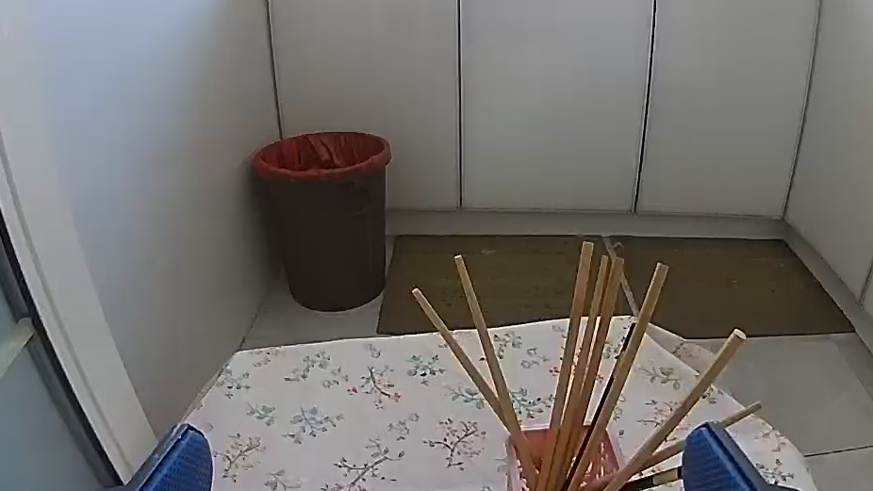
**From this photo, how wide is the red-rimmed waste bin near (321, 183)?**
Probably around 22.6 centimeters.

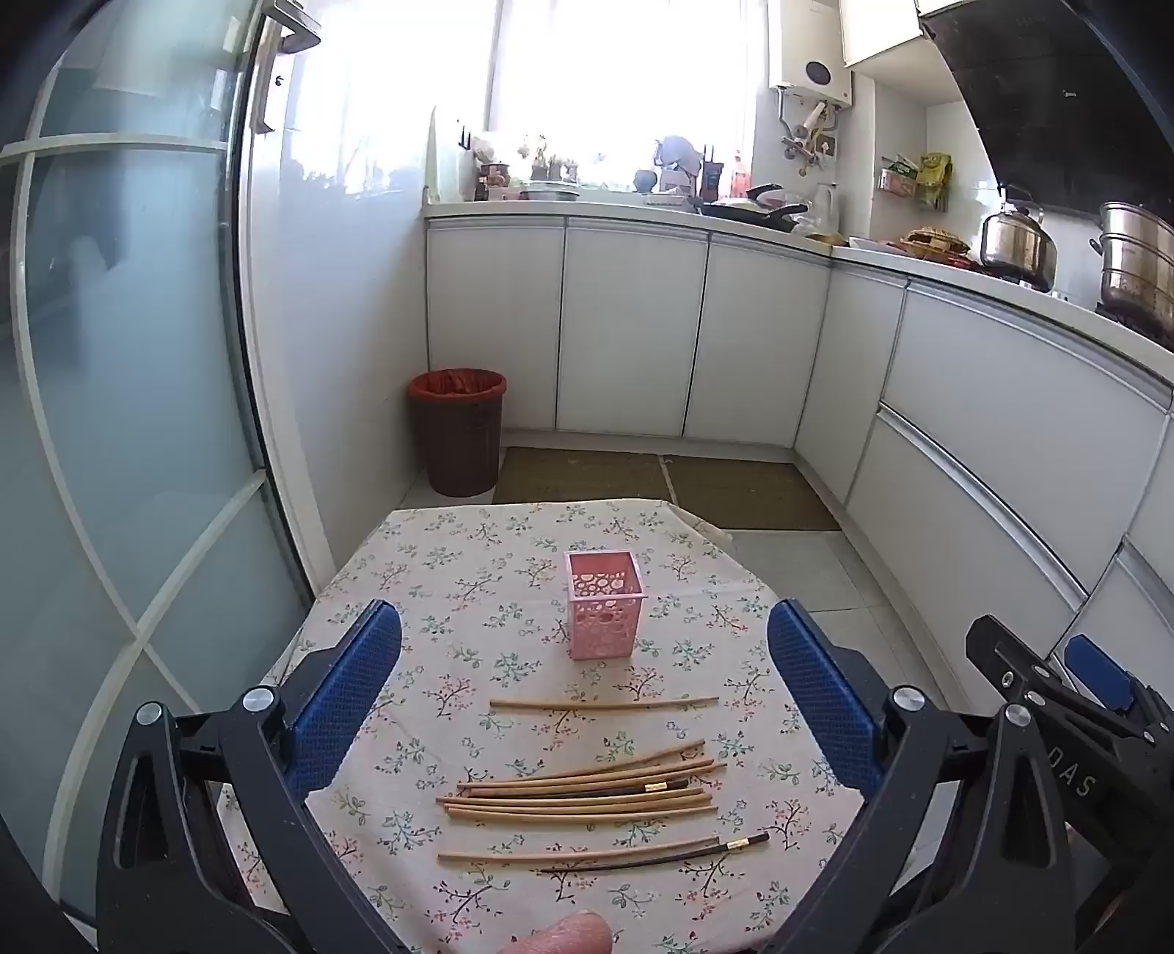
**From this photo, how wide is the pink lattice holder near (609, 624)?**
Probably around 7.3 centimeters.

